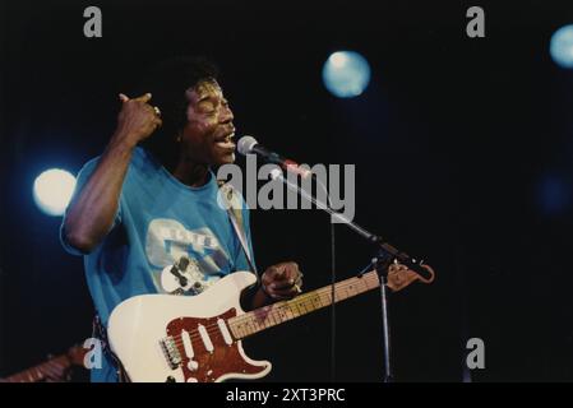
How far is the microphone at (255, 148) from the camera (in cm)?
266.0
